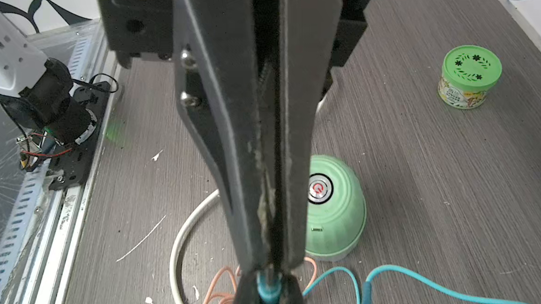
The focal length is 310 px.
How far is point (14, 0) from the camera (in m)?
0.688
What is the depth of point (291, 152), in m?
0.088
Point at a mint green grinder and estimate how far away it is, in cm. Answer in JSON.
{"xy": [338, 211], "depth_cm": 28.3}
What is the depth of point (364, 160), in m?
0.423
